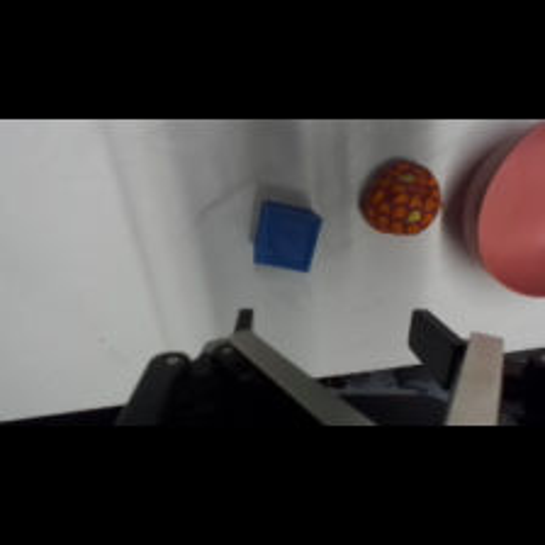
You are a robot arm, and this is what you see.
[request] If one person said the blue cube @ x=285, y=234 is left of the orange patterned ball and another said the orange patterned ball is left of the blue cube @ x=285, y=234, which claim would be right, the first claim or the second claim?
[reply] The first claim
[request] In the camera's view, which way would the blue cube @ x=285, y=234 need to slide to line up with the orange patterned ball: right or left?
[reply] Right
